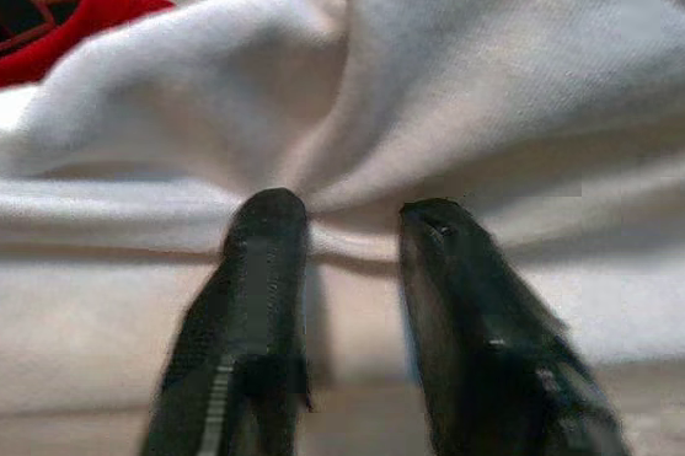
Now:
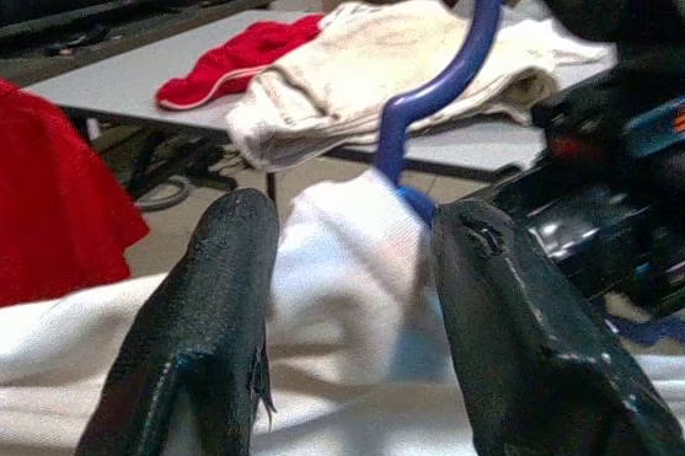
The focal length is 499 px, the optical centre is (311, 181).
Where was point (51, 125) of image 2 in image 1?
hidden
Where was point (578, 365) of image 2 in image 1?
on the gripper
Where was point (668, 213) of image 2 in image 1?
out of view
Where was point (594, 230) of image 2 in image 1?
out of view
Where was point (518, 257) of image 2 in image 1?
on the gripper
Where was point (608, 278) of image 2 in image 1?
out of view
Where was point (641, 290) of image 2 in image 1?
out of view
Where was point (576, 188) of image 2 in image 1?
out of view
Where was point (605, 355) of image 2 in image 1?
on the gripper
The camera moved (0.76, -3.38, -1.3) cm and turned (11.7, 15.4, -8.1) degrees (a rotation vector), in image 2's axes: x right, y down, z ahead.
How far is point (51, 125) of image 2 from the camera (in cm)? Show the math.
Same point in image 1: hidden, so can't triangulate
Depth by eye ≈ 57.1 cm
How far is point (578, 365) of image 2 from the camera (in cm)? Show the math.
Same point in image 1: it moves with the camera, so can't triangulate
Depth by eye ≈ 5.8 cm
